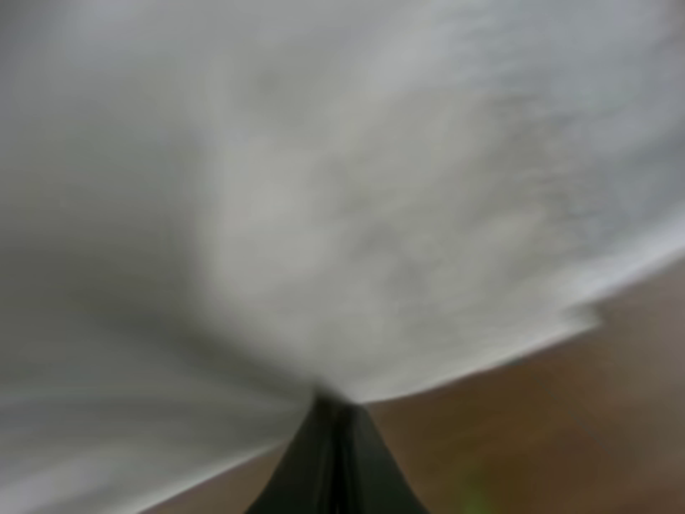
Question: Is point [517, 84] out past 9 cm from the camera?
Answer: no

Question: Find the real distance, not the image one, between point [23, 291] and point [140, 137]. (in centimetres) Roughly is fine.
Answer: Best guess: 3 cm.

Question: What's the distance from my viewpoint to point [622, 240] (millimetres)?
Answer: Around 82 mm.

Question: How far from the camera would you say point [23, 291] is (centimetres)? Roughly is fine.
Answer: 7 cm or so.

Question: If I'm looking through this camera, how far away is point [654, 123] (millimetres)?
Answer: Approximately 69 mm.

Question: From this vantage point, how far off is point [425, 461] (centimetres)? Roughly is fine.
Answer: Maybe 12 cm.

